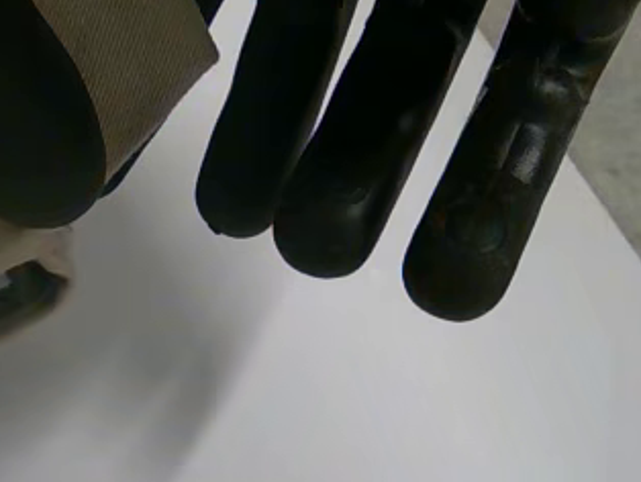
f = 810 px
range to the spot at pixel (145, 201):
210 mm.
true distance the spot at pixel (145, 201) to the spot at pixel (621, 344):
349 mm.
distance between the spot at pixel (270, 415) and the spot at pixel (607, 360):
283 mm.
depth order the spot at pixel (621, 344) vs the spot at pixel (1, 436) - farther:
The spot at pixel (621, 344).
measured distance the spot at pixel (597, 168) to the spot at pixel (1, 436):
546 mm.
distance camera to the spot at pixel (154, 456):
173 mm.
